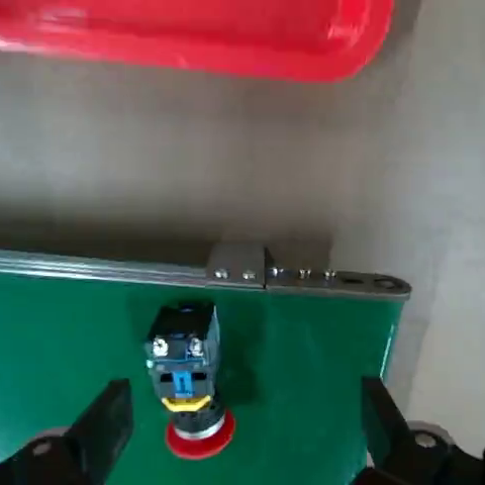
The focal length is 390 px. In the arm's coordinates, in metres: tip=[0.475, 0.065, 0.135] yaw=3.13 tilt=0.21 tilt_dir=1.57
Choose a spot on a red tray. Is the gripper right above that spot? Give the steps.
Red tray: at (288, 39)
Where the gripper would land: (255, 307)
Gap right in the image ≈ 0.020 m
Gap up in the image ≈ 0.141 m
Image right, in the arm's axes = (cos(yaw), sin(yaw)) = (cos(3.13), sin(3.13)) = (-1.000, 0.012)
Image up, in the arm's axes = (-sin(yaw), cos(yaw)) = (-0.012, -1.000)
Move = gap right · image right + gap up · image up = 0.020 · (-1.000, 0.012) + 0.141 · (-0.012, -1.000) = (-0.022, -0.141) m
Goal = tip + move = (0.475, 0.065) + (-0.022, -0.141) = (0.453, -0.076) m
Distance to move = √((-0.022)² + (-0.141)²) = 0.143 m
Lined up (within 0.02 m)? 0.143 ≥ 0.02, so no
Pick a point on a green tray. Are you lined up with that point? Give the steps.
Green tray: at (37, 343)
Where the gripper would land: (255, 307)
Gap right in the image ≈ -0.125 m
Gap up in the image ≈ -0.021 m
Image right, in the arm's axes = (cos(yaw), sin(yaw)) = (cos(3.13), sin(3.13)) = (-1.000, 0.012)
Image up, in the arm's axes = (-sin(yaw), cos(yaw)) = (-0.012, -1.000)
Move = gap right · image right + gap up · image up = -0.125 · (-1.000, 0.012) + (-0.021) · (-0.012, -1.000) = (0.125, 0.019) m
Goal = tip + move = (0.475, 0.065) + (0.125, 0.019) = (0.600, 0.084) m
Distance to move = √(0.125² + 0.019²) = 0.126 m
Lined up (within 0.02 m)? 0.126 ≥ 0.02, so no
